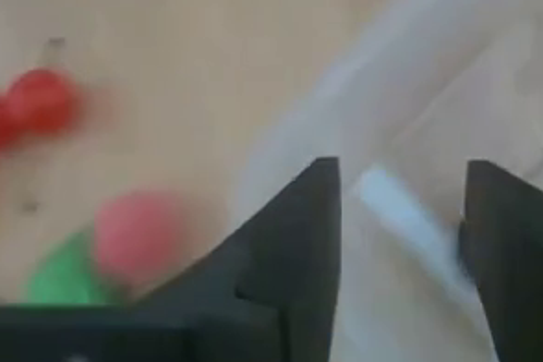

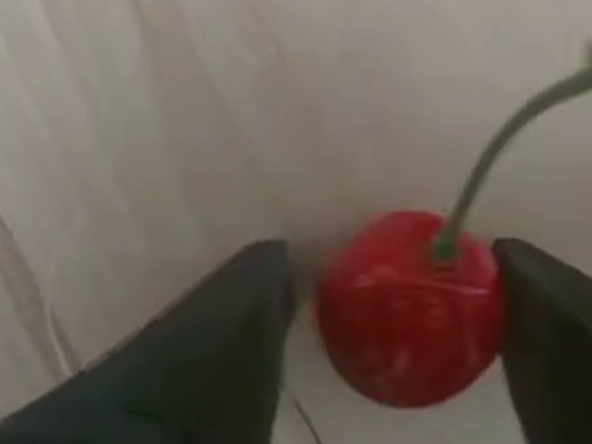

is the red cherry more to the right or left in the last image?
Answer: right
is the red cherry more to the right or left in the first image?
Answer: left
